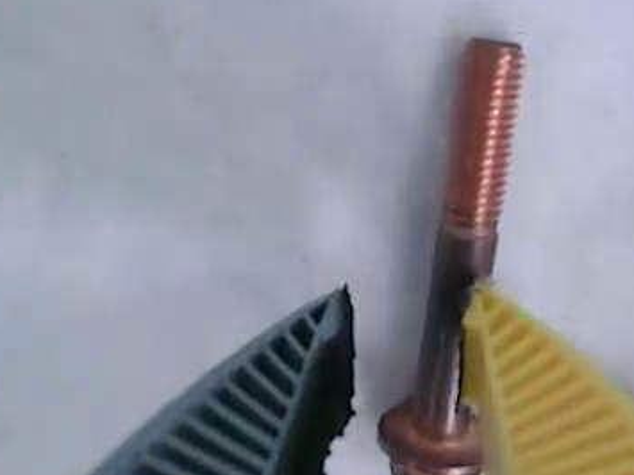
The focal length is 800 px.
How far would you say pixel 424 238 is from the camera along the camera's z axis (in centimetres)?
13.3

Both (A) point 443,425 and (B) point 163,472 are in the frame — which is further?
(A) point 443,425

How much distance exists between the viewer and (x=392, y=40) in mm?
123

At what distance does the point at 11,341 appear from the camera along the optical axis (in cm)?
14.3

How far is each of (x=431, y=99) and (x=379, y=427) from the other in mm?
58

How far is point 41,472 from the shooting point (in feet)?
0.496

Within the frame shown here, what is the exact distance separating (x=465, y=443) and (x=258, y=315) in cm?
4.1

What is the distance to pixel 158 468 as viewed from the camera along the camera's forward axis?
0.094 meters

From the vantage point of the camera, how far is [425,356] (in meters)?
0.136

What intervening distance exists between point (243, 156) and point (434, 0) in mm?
39

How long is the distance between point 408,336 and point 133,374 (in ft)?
0.155

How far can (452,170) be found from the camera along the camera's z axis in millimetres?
125

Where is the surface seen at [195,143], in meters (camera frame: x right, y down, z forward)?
(-0.019, -0.015, 0.130)

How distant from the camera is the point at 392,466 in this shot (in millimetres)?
144

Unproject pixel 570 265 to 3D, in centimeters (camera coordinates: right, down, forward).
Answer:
(4.3, 0.5, 13.3)
